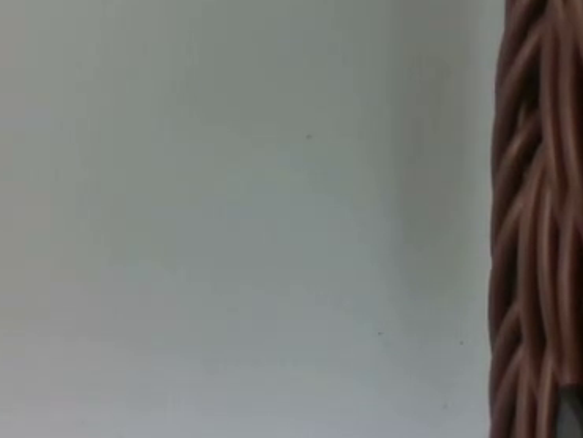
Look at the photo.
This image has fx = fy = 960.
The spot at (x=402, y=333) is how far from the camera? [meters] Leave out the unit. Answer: 0.350
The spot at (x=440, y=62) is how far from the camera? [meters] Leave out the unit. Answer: 0.347
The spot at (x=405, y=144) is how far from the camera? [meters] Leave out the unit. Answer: 0.343
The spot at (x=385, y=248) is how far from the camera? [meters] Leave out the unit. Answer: 0.343
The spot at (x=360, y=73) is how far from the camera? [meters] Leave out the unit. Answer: 0.332
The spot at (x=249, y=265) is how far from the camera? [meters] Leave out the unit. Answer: 0.320
